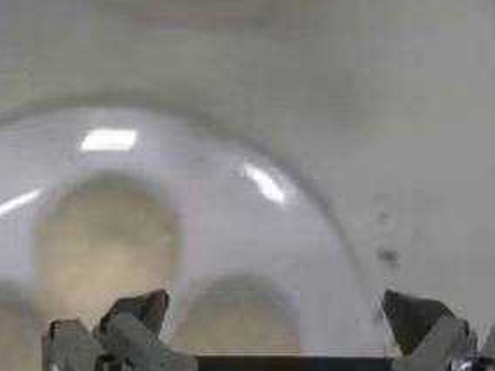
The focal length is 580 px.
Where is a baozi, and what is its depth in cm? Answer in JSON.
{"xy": [107, 239], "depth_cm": 34.9}
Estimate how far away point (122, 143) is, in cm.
35.6
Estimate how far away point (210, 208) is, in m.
0.371
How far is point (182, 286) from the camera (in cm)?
35.9
